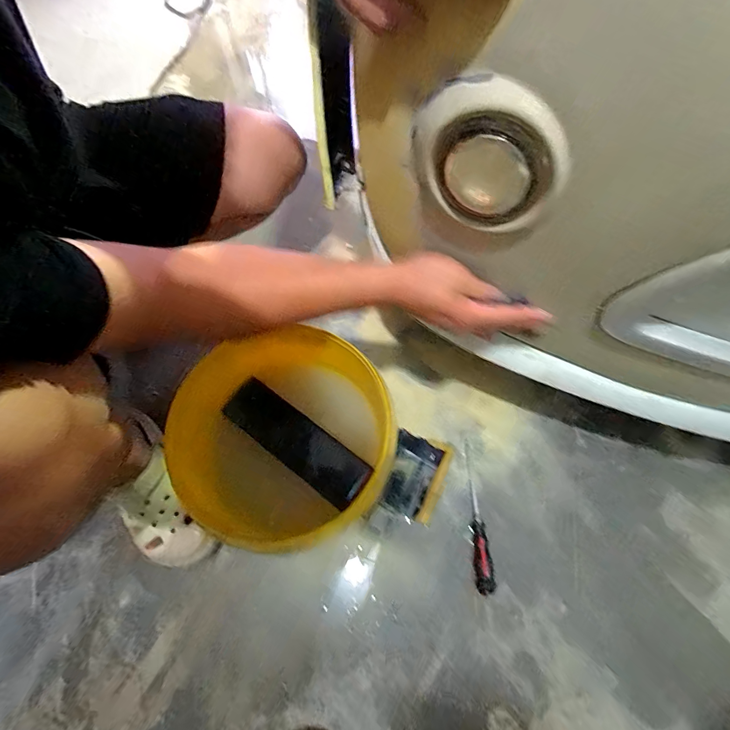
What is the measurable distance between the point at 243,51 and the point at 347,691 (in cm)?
172.4

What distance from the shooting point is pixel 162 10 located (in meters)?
1.68

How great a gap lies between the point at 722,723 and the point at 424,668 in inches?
15.54

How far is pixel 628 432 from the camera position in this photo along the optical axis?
646mm

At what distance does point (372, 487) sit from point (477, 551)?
277 millimetres

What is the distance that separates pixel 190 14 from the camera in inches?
46.99

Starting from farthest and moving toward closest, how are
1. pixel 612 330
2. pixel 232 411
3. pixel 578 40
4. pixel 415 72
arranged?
pixel 232 411 > pixel 612 330 > pixel 415 72 > pixel 578 40

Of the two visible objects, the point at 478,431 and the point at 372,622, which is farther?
the point at 478,431

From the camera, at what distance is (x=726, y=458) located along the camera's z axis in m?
0.62

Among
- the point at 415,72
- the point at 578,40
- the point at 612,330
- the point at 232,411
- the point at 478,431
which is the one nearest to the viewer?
the point at 578,40

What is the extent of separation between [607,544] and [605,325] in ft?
1.37

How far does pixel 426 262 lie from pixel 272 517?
34.2 centimetres

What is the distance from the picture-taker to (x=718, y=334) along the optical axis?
33.7cm

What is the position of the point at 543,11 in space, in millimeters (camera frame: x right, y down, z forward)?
(103, -204, 214)

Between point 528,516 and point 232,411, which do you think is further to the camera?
point 528,516

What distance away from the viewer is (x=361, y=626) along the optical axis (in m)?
0.56

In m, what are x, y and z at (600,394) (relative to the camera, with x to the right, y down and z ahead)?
(0.296, 0.037, 0.468)

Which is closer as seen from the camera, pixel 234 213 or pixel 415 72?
pixel 415 72

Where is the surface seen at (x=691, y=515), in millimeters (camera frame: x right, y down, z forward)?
(526, 242, 599)

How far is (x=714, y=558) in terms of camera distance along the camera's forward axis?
1.896 feet

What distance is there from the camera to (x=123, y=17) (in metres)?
1.68

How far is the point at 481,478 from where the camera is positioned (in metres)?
0.63

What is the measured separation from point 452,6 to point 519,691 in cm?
74.7
